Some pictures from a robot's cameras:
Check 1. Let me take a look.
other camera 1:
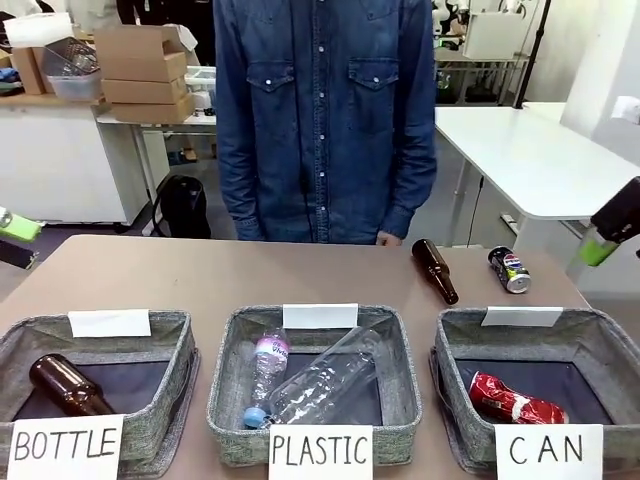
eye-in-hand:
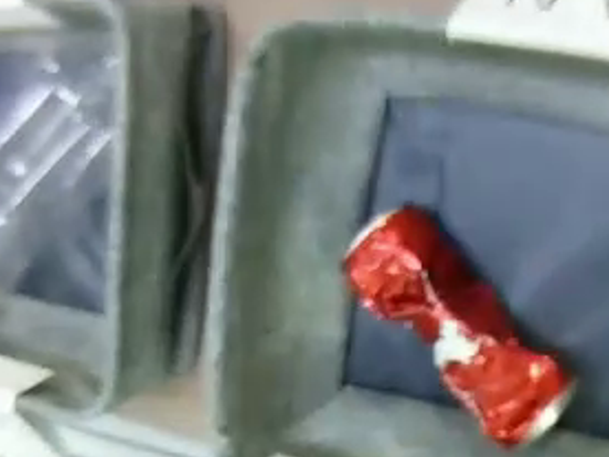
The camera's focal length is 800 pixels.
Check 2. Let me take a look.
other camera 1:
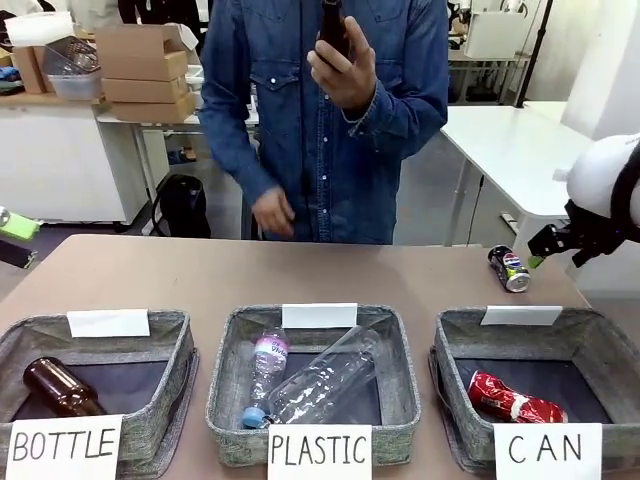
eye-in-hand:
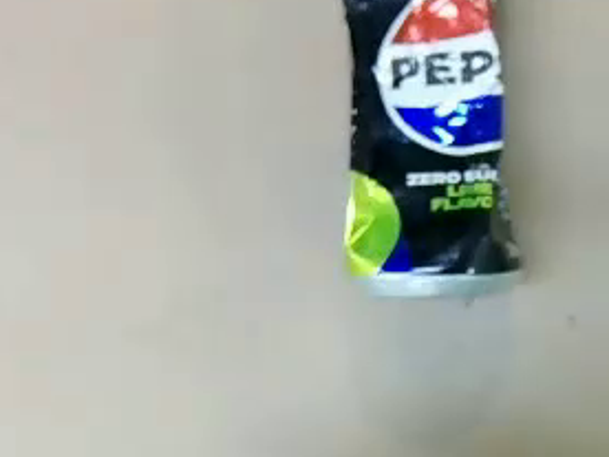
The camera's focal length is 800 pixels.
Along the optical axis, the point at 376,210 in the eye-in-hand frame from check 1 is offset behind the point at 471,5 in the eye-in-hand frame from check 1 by 10 centimeters.
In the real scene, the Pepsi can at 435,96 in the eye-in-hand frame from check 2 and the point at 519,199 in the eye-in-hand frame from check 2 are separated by 6 centimeters, point to point.
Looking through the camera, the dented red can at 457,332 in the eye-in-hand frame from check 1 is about 37 centimeters away.
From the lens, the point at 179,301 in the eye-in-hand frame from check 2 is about 27 centimeters away.
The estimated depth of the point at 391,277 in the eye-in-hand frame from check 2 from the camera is 21 centimeters.
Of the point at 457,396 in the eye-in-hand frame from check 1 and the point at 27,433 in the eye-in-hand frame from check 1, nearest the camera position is the point at 457,396 in the eye-in-hand frame from check 1.
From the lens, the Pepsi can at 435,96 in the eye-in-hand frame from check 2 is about 21 centimeters away.
